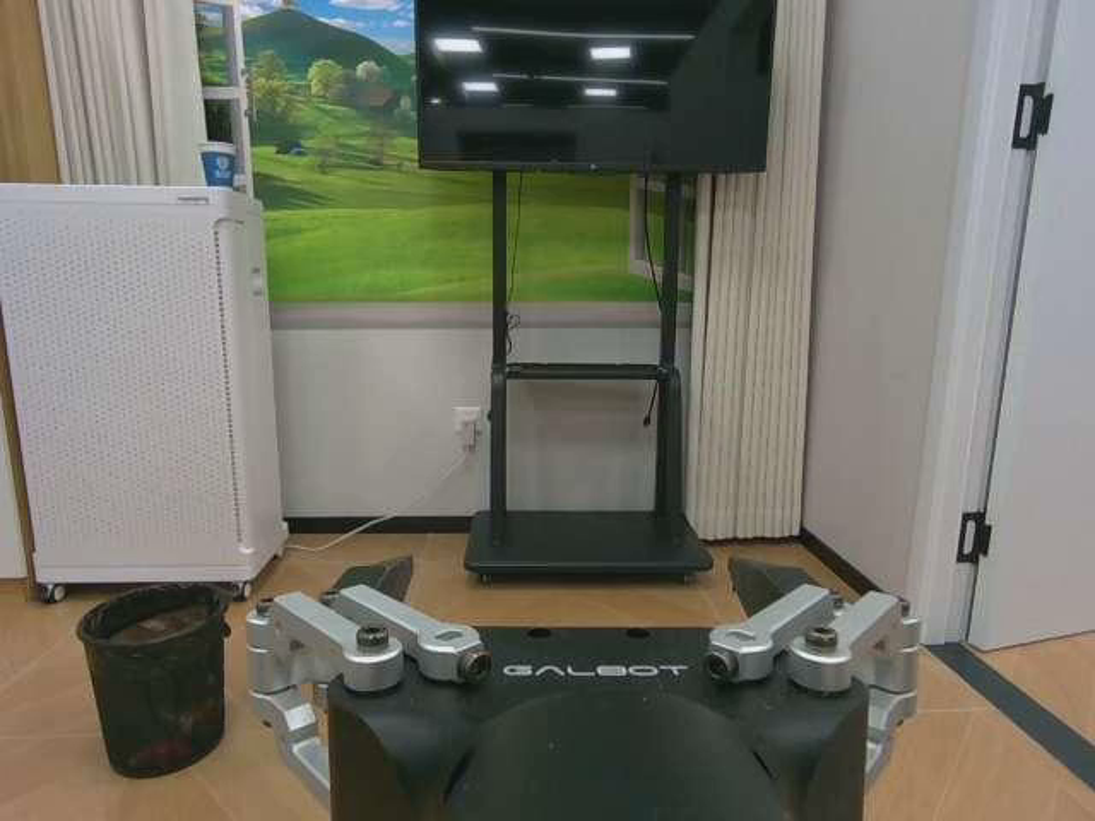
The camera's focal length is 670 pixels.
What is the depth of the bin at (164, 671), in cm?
117.9
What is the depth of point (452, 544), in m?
2.15
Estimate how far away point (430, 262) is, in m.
2.09
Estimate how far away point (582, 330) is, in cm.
215.7
